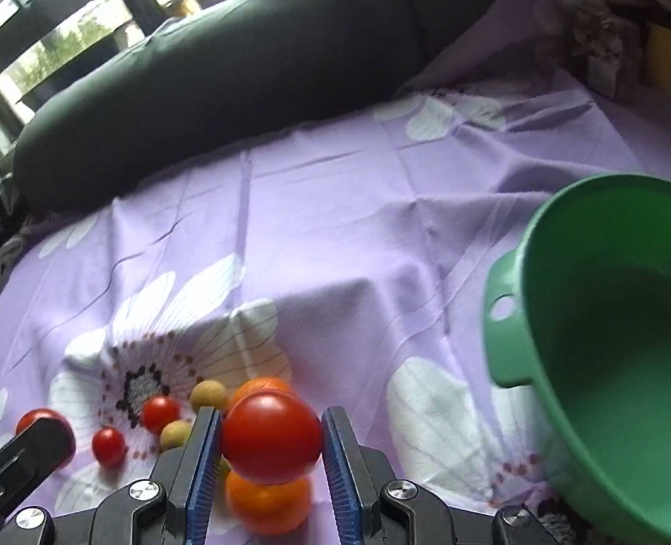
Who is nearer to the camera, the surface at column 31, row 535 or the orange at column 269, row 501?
The surface at column 31, row 535, by the look of it.
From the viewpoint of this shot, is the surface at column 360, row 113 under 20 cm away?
no
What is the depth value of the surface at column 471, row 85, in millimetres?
About 464 mm.
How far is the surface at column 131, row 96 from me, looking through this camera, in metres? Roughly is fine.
The camera is 0.50 m from the surface at column 131, row 96.
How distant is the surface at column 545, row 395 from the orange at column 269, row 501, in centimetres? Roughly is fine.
They're about 13 cm apart.
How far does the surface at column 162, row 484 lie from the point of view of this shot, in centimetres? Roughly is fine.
Depth: 7 cm.
